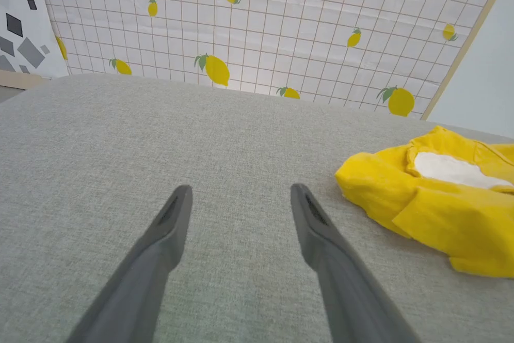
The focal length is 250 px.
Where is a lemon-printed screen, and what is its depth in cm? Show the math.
Location: (264, 44)
Edge pixels: (67, 58), (458, 58)
Apparent size = 458 - 67 = 391 px
True size ~ 122.1 cm
Depth = focal length * true size / apparent size = 250 * 122.1 / 391 = 78.1 cm
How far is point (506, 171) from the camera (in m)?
0.206
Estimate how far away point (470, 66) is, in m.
0.808
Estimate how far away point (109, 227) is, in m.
0.153
